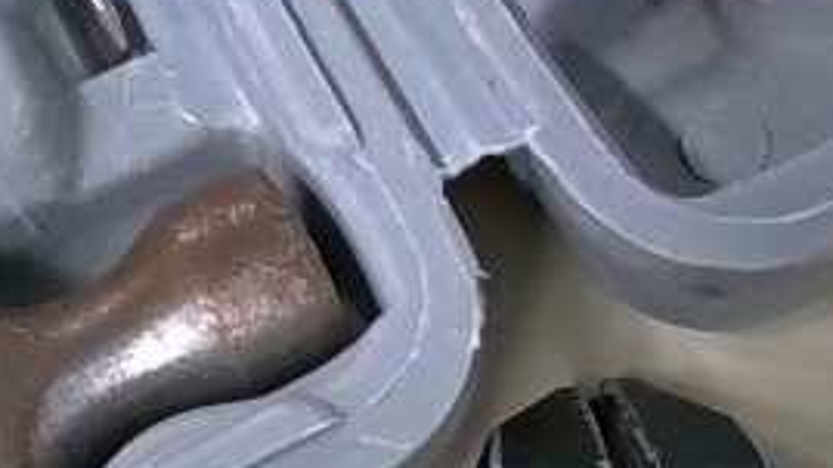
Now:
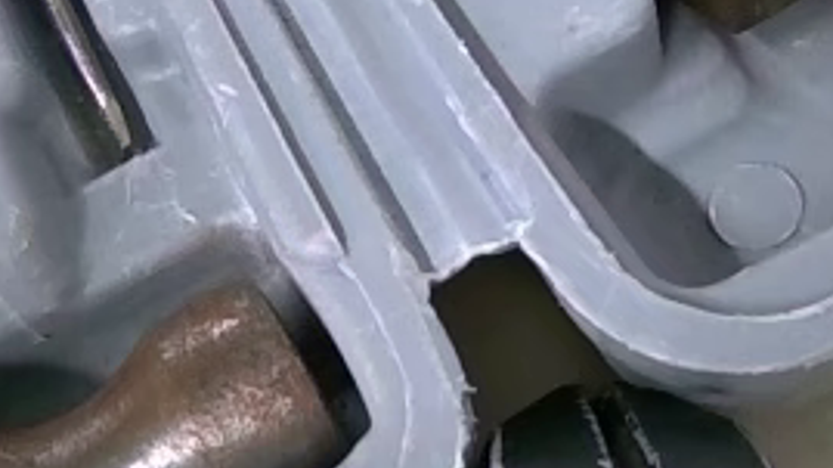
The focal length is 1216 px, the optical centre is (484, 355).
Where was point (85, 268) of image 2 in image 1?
[83, 161]
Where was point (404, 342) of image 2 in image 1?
[420, 228]
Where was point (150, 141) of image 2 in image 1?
[147, 45]
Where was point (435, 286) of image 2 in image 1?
[447, 181]
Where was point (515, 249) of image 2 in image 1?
[522, 152]
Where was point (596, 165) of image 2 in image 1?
[585, 91]
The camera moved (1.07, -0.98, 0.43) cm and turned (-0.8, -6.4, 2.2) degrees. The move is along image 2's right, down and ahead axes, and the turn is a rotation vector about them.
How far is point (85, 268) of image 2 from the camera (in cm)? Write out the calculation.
Same point in image 1: (83, 161)
Lens distortion: small
Corrected for the turn = (83, 161) rotated by (0.8, 6.4, -2.2) degrees = (221, 162)
Shift in x = 221 - 85 = 136 px
Pixels from centre = 221 - 484 = -263 px
Depth = (focal length × move right - pixels from centre × move ahead) / shift = (1216 × 1.07 - (-263) × 0.43) / 136 = (1301.12 - (-113.09)) / 136 = 1414.21 / 136 = 10.4 cm
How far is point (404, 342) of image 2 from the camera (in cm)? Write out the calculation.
Same point in image 1: (420, 228)
Lens distortion: small
Corrected for the turn = (420, 228) rotated by (0.8, 6.4, -2.2) degrees = (551, 211)
Shift in x = 551 - 404 = 147 px
Pixels from centre = 551 - 484 = 67 px
Depth = (focal length × move right - pixels from centre × move ahead) / shift = (1216 × 1.07 - 67 × 0.43) / 147 = (1301.12 - 28.81) / 147 = 1272.31 / 147 = 8.7 cm
